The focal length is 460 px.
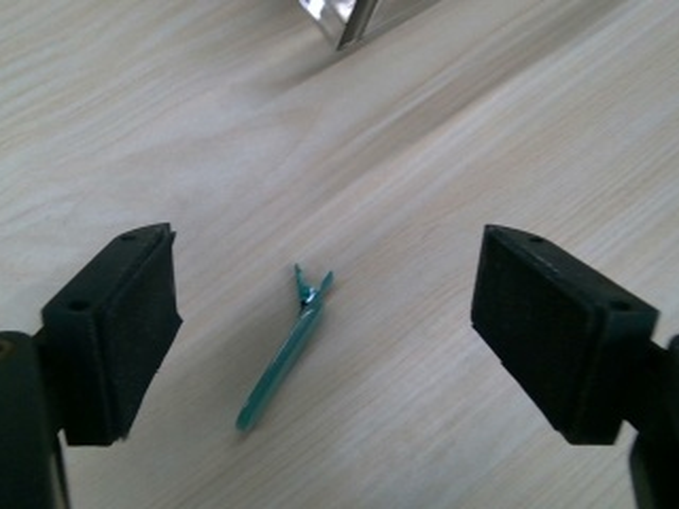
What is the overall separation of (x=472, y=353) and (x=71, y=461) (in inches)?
5.12

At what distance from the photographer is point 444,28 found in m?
0.184

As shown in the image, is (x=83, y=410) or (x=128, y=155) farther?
(x=128, y=155)

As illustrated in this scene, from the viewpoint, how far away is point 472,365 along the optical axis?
0.517 feet

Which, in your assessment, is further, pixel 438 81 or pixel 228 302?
pixel 438 81

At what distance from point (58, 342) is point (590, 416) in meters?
0.086

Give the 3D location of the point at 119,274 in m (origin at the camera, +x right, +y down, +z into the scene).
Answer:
(-0.039, 0.004, 0.077)

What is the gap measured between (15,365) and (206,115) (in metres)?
0.117

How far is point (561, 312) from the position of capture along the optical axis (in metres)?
0.082

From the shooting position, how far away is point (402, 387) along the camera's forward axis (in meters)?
0.152

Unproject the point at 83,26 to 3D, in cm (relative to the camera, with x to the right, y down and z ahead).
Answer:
(-9.2, -8.3, 15.7)

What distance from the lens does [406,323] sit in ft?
0.513

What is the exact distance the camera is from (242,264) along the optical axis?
0.493 feet

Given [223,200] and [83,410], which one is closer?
[83,410]

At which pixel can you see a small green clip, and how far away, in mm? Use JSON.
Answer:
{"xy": [285, 350], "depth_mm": 144}

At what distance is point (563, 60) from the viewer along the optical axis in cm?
19.1

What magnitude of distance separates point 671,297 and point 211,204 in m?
0.167

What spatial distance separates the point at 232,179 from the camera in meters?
0.156
